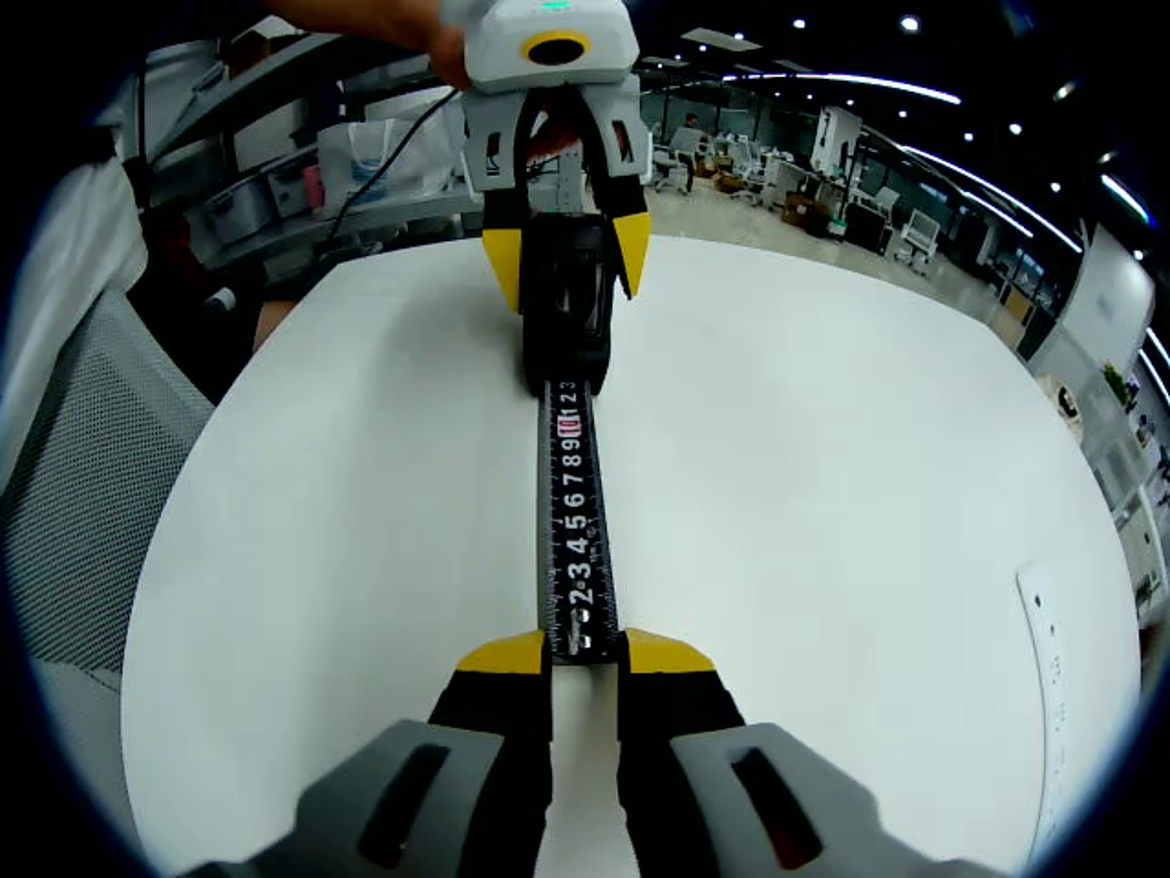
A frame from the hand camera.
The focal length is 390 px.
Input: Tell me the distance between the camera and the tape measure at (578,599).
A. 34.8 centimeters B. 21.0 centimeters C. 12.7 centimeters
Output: C
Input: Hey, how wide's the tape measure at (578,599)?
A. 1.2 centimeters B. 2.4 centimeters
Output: B
